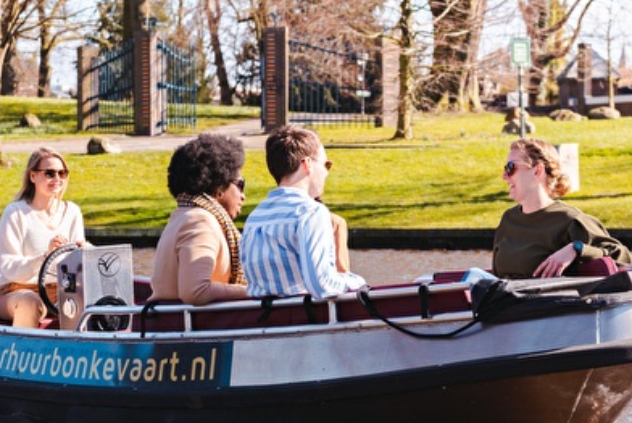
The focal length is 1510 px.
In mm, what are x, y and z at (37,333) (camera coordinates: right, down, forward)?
(-1745, 763, 9458)

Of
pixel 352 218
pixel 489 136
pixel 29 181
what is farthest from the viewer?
pixel 489 136

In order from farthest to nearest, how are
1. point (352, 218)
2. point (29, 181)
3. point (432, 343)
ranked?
point (352, 218) > point (29, 181) > point (432, 343)

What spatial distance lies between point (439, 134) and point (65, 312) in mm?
23096

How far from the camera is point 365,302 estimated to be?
8.17 metres

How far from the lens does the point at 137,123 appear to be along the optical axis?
33.5 meters

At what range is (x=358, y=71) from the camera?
35972mm

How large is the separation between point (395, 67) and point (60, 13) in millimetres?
19654

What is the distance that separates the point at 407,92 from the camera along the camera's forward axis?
30.8m

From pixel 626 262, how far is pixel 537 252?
523 millimetres

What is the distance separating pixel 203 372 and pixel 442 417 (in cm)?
141

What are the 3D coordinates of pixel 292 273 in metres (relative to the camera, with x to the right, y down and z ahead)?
(-0.13, 0.35, 8.49)

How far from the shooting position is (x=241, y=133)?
110 feet

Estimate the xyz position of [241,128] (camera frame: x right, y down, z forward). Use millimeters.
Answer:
(-1754, -1942, 35428)

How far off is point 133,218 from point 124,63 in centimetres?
1286

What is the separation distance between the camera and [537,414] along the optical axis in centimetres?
822

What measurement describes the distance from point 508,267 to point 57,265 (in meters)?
3.03

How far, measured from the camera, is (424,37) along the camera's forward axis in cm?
3184

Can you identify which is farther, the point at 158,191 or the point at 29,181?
the point at 158,191

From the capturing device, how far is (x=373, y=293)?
26.9 feet

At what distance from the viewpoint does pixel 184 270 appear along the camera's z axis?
8718mm

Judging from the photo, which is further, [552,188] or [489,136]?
[489,136]

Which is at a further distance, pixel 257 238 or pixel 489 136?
pixel 489 136
